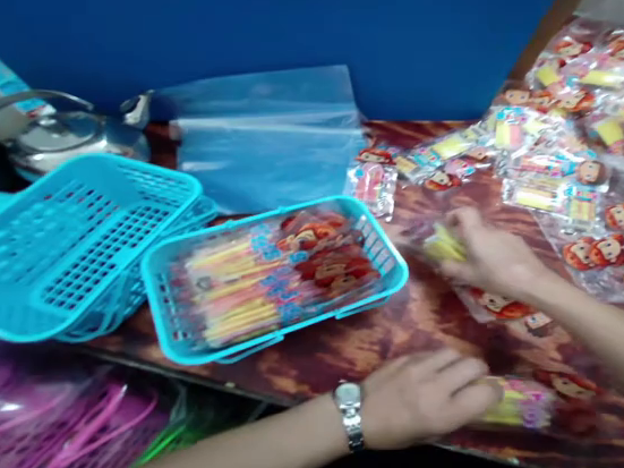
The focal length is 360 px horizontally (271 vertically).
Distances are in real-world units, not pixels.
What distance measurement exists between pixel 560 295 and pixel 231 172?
0.421 metres

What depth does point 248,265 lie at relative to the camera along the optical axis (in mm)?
327

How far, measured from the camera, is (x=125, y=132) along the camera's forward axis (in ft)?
1.573

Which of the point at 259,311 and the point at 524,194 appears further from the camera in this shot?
the point at 524,194

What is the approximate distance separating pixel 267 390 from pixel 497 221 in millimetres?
362

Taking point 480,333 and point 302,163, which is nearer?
point 480,333

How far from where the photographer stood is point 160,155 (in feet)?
1.691

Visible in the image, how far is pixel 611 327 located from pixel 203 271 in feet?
1.030

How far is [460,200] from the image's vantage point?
0.458 meters

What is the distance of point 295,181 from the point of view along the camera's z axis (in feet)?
1.597

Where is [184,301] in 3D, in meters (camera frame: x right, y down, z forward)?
(-0.096, 0.069, 0.322)

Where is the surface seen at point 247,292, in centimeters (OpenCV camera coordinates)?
(-4.9, 6.1, 32.0)

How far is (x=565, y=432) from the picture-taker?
0.955 ft

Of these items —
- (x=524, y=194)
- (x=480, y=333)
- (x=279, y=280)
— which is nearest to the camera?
(x=279, y=280)

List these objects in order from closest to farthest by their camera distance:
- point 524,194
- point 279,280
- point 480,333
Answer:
1. point 279,280
2. point 480,333
3. point 524,194

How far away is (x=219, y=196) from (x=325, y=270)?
0.235 meters

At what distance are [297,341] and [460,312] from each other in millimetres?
178

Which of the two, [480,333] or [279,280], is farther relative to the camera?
[480,333]

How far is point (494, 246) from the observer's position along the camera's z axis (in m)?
0.306

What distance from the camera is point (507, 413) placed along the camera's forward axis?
0.296 m

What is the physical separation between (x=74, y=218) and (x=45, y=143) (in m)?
0.109

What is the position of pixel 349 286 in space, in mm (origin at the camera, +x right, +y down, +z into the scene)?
(33, 58, 312)

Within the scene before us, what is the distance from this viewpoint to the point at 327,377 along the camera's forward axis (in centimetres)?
37.7
